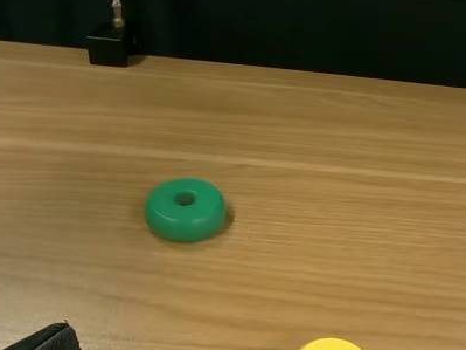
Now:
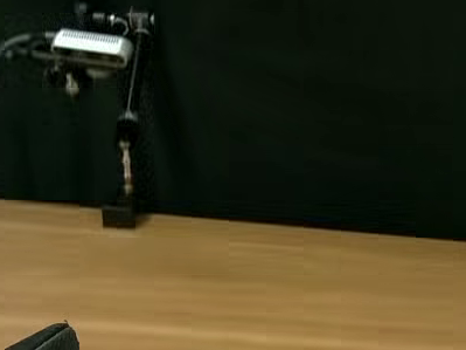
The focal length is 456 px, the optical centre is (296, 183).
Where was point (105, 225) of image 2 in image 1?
[93, 62]
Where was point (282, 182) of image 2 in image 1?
[295, 31]
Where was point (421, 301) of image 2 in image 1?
[459, 141]
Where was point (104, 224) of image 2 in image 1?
[91, 61]
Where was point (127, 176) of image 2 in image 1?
[117, 5]
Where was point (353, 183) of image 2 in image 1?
[377, 32]
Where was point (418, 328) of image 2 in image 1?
[458, 164]
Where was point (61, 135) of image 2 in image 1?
out of view
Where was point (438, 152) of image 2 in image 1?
out of view
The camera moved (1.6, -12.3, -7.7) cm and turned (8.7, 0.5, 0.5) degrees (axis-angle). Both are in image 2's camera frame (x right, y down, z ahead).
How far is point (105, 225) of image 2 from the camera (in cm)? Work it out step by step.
Same point in image 1: (93, 62)
Lens distortion: small
With the camera's turn undone = (93, 62) rotated by (-8.7, -0.5, -0.5) degrees = (93, 135)
Parallax in y = 135 - 225 = -90 px
Pixels from centre = 135 - 183 = -48 px
Depth = (focal length * move down - pixels from centre * move ahead) / parallax = (456 * (-12.3) - (-48) * (-7.7)) / (-90) = (-5608.8 - 369.6) / (-90) = -5978.4 / (-90) = 66.4 cm
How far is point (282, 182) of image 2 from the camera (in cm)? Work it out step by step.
Same point in image 1: (295, 31)
Lens distortion: small
With the camera's turn undone = (295, 31) rotated by (-8.7, -0.5, -0.5) degrees = (290, 105)
Parallax in y = 105 - 182 = -77 px
Pixels from centre = 105 - 183 = -78 px
Depth = (focal length * move down - pixels from centre * move ahead) / parallax = (456 * (-12.3) - (-78) * (-7.7)) / (-77) = (-5608.8 - 600.6) / (-77) = -6209.4 / (-77) = 80.6 cm
